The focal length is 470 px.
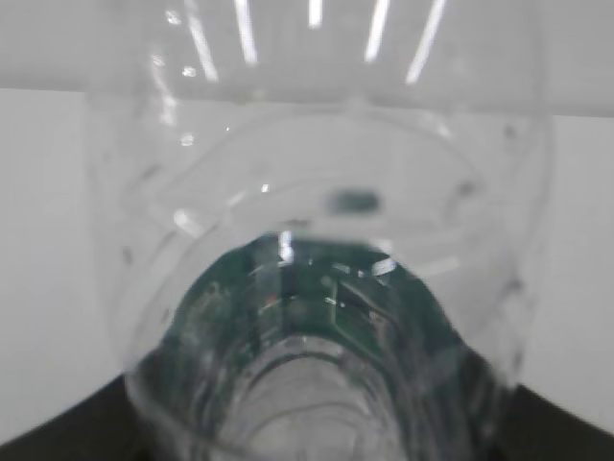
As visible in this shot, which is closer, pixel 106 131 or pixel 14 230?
pixel 14 230

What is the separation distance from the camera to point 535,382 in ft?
0.634

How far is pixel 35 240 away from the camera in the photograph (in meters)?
0.249

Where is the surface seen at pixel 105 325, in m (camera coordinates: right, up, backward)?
(-0.090, -0.049, -0.208)

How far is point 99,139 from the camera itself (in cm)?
33.1

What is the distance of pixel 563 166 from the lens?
324mm

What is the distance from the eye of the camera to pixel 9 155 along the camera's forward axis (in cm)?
31.0

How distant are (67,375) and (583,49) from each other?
16.34 inches

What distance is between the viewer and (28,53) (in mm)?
387

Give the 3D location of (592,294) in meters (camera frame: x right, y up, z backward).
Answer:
(0.139, -0.040, -0.232)

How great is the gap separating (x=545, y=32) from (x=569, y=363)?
27.5 cm

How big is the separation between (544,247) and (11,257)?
0.280m

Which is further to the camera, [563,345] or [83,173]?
[83,173]

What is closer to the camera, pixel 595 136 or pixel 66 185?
pixel 66 185

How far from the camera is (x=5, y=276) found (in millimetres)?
229

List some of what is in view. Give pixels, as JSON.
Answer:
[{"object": "bottle", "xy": [317, 289]}]

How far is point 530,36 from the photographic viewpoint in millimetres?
368

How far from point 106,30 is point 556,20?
0.350 meters
